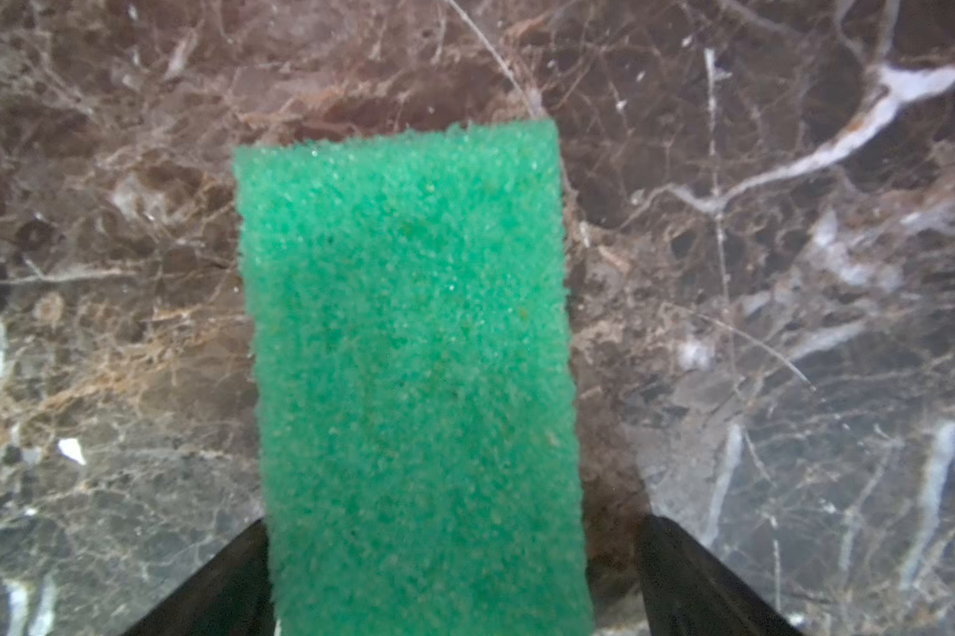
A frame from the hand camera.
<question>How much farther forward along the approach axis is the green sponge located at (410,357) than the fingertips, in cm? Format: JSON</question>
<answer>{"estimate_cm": 0.6}</answer>
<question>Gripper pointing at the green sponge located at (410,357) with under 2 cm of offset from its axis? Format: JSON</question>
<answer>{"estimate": false}</answer>
